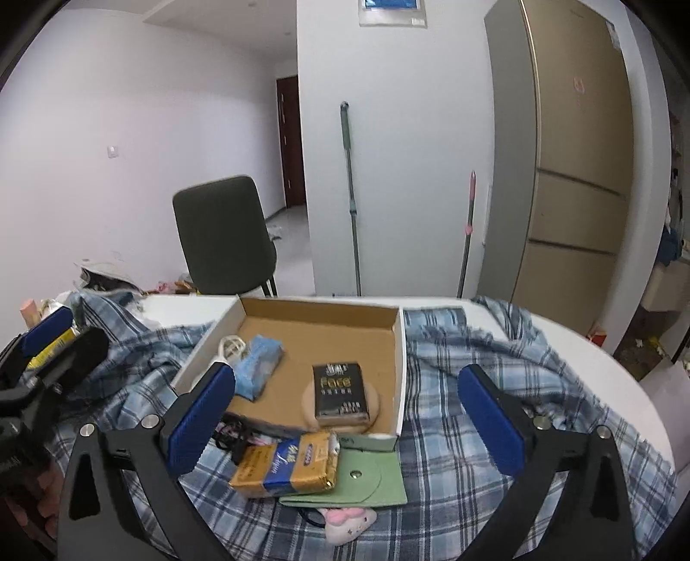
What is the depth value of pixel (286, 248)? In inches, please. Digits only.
106.9
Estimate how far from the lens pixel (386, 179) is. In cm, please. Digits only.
120.6
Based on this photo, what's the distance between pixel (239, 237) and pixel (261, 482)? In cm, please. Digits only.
101.2
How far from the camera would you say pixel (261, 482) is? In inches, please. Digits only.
6.0
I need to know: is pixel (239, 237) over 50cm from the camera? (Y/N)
Y
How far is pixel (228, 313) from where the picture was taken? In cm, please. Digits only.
35.1
